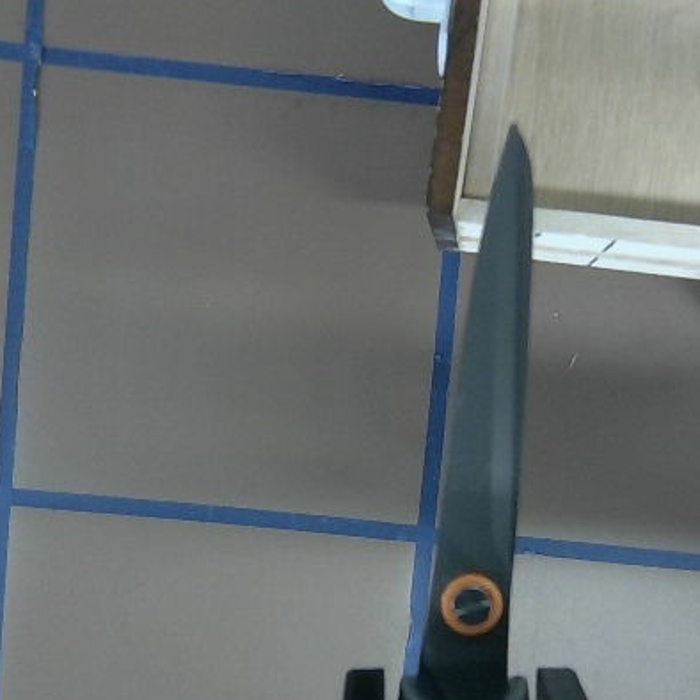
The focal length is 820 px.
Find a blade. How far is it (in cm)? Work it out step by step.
Location: (464, 667)
Edges: (452, 425), (520, 430)
Size in pixels = sqrt((520 - 452)^2 + (430 - 425)^2) = 68 px
True size ≈ 1.2 cm
Distance = focal length * true size / size in pixels = 820 * 1.2 / 68 = 14.5 cm
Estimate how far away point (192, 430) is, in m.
0.464
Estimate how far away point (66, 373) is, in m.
0.462
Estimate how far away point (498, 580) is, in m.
0.142
